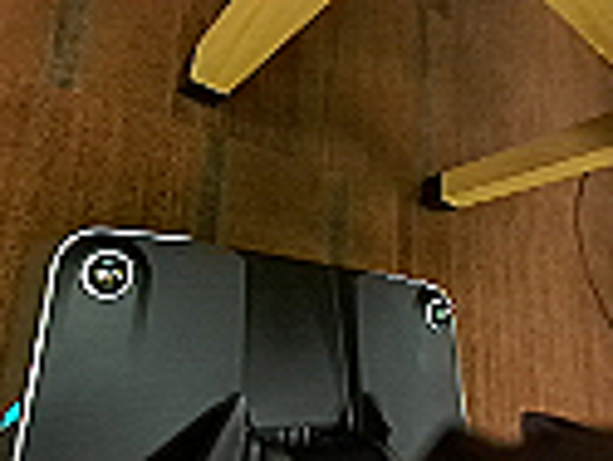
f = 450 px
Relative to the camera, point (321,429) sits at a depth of 62.4 centimeters.
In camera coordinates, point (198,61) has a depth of 81.4 centimeters.
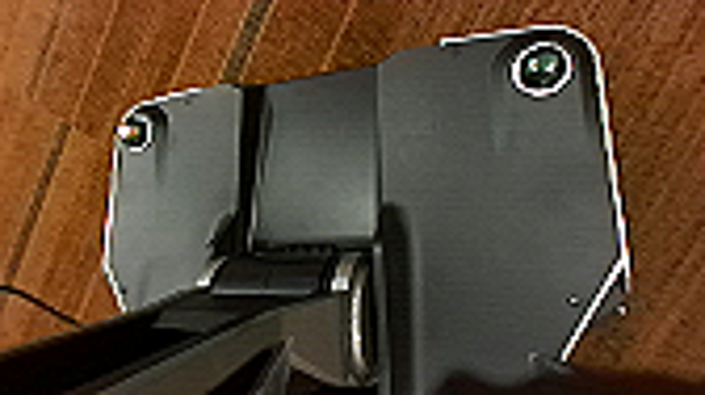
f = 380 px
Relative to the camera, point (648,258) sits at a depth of 56.9 centimeters.
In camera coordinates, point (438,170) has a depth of 40.4 centimeters.
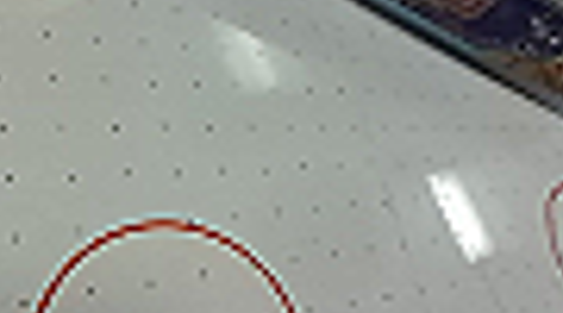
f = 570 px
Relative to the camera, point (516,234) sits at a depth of 39.1 centimeters.
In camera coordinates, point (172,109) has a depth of 28.8 centimeters.
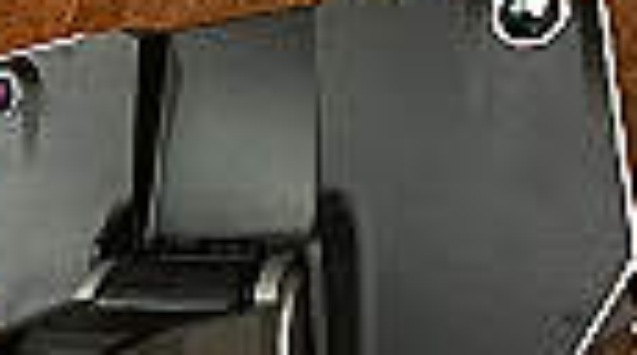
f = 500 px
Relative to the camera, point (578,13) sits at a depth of 39.4 centimeters.
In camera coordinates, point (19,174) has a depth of 51.7 centimeters.
